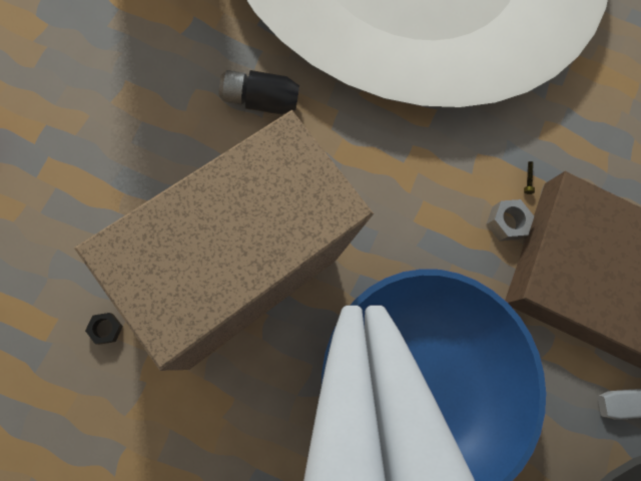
how much further forward from the jaw tips to the nut @ 519,215
I need it in cm.
Answer:
11.6
How big is the sideways gap from the hand to the spot at 2,41, and which way (cm)?
Answer:
17.9 left
Compute the distance from the fingertips to the bowl @ 469,364. I need it in cm.
Answer:
10.8
what's the side-to-side gap from the fingers to the box @ 583,267
I need it in cm.
Answer:
11.4 right
Before grasping the box @ 226,243, what lateral and vertical alignment move is needed (cm)?
Answer:
4.5 left, 2.5 up
Along the approach vector, what's the offset from the TCP to the box @ 583,267 (cm)?
Answer:
9.0
wrist camera vertical offset from the gripper's centerline to the spot at 456,338
I need it in cm.
Answer:
4.4 down
